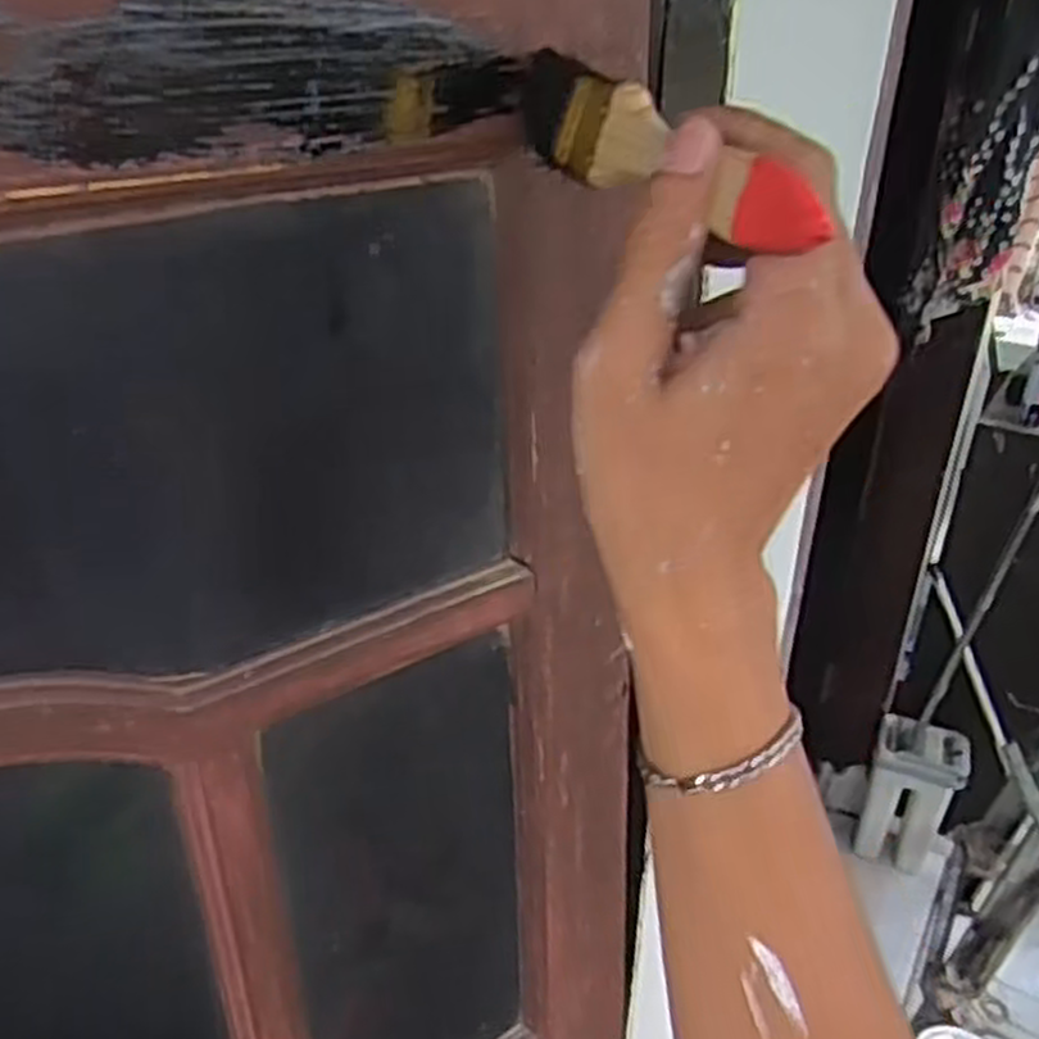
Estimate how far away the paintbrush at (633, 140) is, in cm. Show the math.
Opposite edges: (520, 95), (835, 230)
Real size across the view ≈ 10.1 cm
Size in pixels = √((835 − 520)² + (230 − 95)²) = 343 px
Focal length ≈ 980 px
Depth = focal length × real size ÷ size in pixels = 980 × 10.1 ÷ 343 = 28.9 cm
